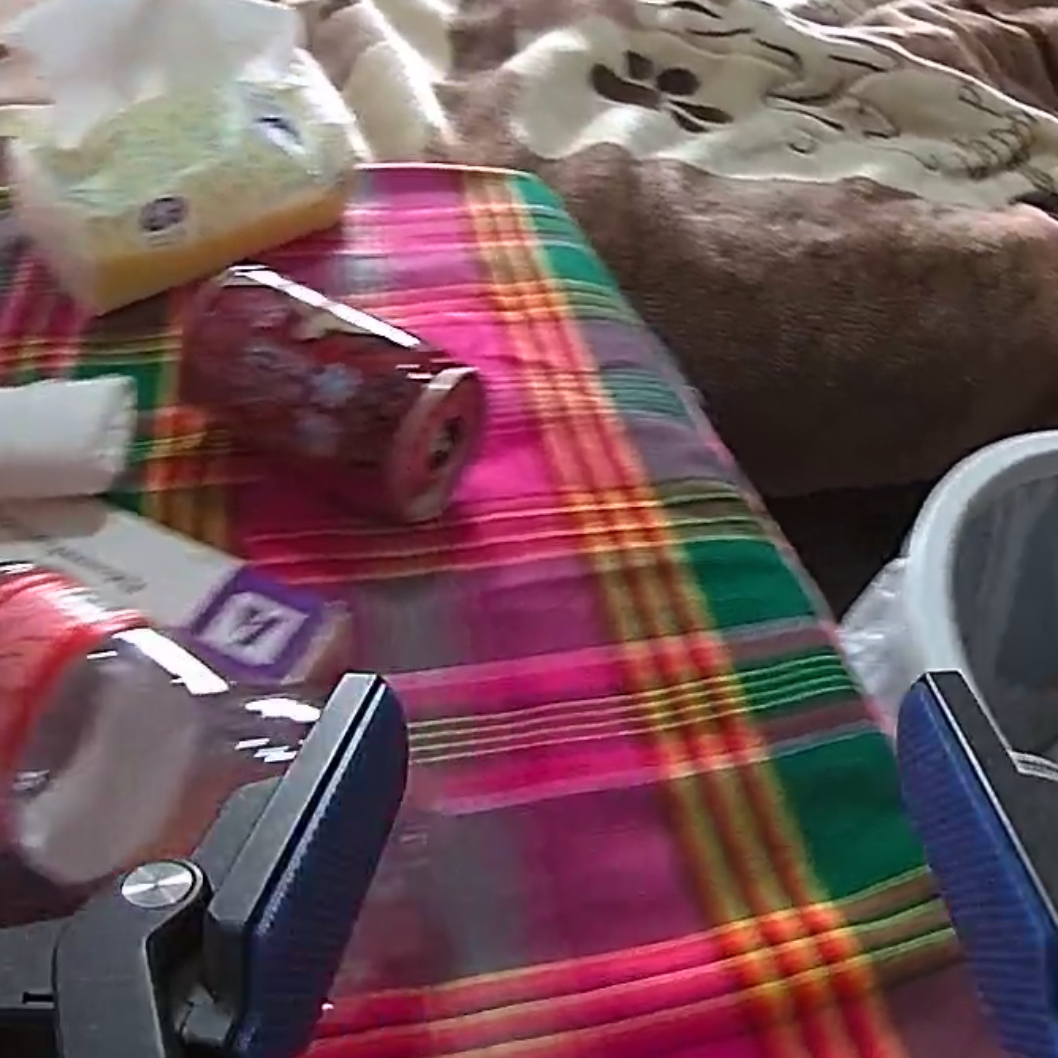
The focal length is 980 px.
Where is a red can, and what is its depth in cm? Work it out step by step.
Location: (338, 388)
Edge pixels: (286, 469), (365, 312)
Apparent span = √((365 − 286)² + (469 − 312)²) = 176 px
True span ≈ 4.9 cm
Depth = focal length × true span / apparent span = 980 × 4.9 / 176 = 27.3 cm
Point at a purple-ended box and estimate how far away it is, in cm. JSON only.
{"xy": [227, 618], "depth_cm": 21.0}
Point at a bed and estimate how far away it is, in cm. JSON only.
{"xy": [829, 151], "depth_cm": 80.2}
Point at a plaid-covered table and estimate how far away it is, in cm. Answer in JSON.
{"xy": [607, 721], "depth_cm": 23.4}
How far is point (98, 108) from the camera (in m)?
0.322
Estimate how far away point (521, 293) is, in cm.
38.6
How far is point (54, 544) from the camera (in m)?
0.216
